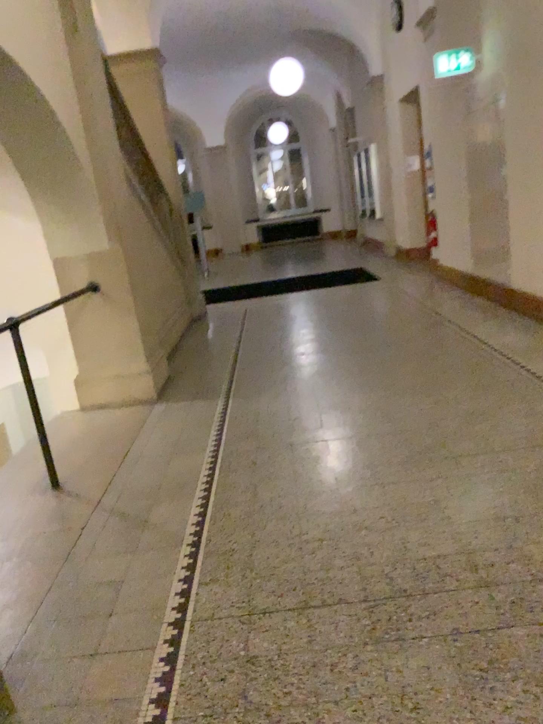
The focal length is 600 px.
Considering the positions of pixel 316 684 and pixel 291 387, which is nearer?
pixel 316 684

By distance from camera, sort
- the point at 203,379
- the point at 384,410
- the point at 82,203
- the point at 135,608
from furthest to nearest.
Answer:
the point at 203,379
the point at 82,203
the point at 384,410
the point at 135,608

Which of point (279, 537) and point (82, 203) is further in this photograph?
point (82, 203)

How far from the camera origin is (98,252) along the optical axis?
4.39 meters

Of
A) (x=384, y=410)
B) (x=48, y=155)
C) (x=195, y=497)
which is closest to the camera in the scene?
(x=195, y=497)

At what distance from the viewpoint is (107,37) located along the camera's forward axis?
16.2ft

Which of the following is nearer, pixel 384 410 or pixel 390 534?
pixel 390 534

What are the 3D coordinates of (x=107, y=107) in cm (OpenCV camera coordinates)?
(-121, -184, 448)

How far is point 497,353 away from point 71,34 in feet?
12.2

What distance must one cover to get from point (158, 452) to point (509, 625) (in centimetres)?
223

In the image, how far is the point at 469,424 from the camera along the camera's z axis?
10.8 ft

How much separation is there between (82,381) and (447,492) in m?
2.99

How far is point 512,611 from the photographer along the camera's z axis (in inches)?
73.8

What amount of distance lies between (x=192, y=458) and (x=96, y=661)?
1.55 meters

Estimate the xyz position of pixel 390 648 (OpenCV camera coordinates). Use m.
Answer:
(0.36, 0.88, 1.79)

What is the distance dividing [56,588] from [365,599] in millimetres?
1192

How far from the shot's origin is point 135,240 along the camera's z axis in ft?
16.1

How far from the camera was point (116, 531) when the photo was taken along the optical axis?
2.69 m

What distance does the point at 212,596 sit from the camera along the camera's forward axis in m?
2.16

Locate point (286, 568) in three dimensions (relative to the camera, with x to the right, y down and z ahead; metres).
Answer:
(0.06, 0.81, 2.26)

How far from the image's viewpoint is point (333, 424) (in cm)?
359

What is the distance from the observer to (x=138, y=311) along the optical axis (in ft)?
14.9

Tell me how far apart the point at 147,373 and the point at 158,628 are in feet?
9.01
